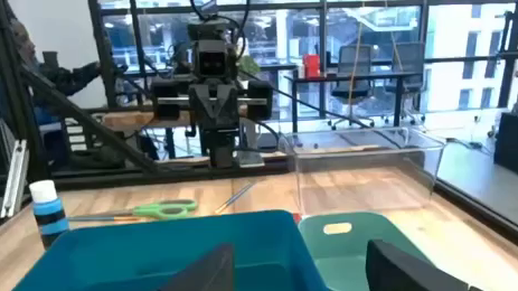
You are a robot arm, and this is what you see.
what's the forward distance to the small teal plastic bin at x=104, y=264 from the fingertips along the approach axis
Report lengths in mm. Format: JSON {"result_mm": 266}
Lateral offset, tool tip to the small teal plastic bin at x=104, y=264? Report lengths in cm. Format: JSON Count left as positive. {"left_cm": 20.3}
